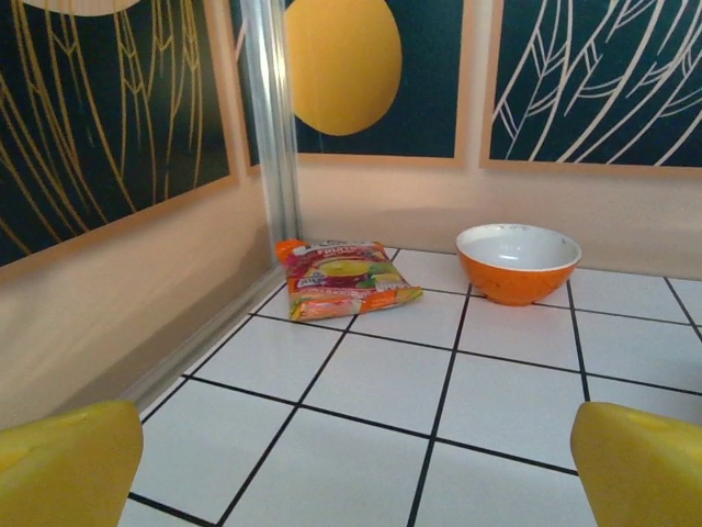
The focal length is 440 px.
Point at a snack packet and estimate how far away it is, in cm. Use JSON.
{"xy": [346, 280], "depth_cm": 43.2}
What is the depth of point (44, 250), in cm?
32.7
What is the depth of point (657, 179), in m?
0.469
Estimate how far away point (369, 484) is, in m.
0.257
